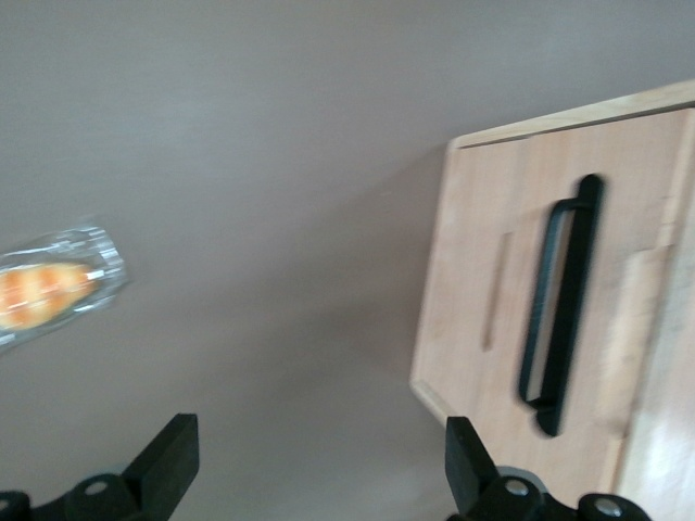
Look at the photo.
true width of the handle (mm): 36
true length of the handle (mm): 181
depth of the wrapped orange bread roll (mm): 400
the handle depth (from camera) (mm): 309
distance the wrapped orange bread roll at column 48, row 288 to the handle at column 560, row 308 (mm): 453
